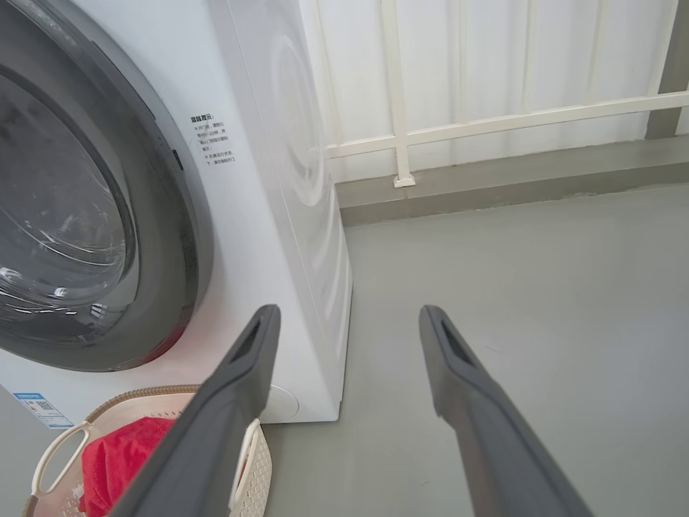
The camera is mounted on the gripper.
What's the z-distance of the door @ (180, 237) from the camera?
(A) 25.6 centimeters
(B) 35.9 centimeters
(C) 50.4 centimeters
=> (B) 35.9 centimeters
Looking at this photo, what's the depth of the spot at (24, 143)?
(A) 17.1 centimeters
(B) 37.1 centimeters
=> (B) 37.1 centimeters
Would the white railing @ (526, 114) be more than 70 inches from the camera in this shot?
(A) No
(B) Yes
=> (A) No
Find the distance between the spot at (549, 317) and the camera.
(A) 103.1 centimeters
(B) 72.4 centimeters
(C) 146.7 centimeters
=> (B) 72.4 centimeters
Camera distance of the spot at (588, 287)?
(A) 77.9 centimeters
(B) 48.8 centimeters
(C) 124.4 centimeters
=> (A) 77.9 centimeters
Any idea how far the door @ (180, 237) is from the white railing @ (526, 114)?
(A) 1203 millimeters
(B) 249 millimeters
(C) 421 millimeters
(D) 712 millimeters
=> (A) 1203 millimeters
